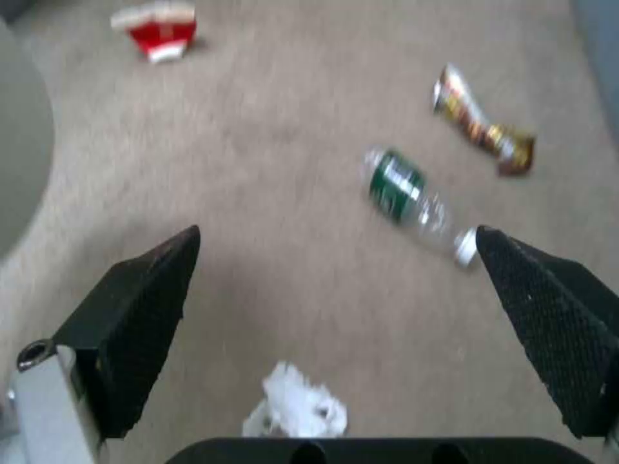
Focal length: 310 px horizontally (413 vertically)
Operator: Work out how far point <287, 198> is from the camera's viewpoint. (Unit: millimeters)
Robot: Roughly 449 mm.
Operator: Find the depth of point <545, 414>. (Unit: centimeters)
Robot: That's 29.3 cm.
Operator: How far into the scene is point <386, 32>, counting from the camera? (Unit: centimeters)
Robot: 69.7 cm or so.
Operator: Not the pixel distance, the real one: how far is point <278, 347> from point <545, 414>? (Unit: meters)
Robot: About 0.261 m.
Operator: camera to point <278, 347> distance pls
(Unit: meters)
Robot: It's 0.337 m away.
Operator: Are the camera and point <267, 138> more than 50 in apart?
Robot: No.
